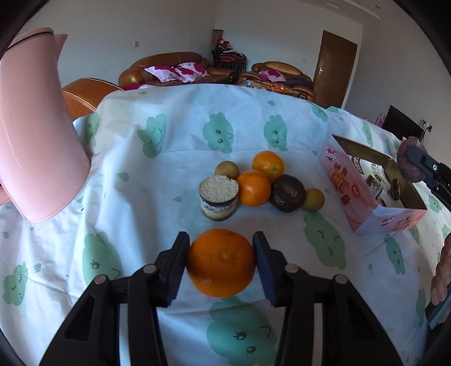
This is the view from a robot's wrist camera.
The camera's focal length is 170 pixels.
From the camera, how far is the large orange? Measure in m.
=> It's 0.090 m away.
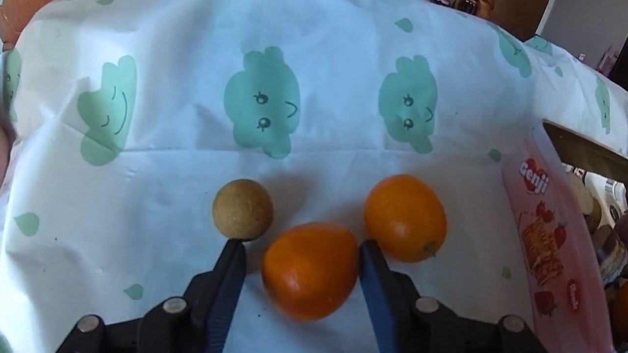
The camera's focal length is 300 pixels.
From the camera, how far is the orange? Measure in m.
=> It's 0.094 m away.
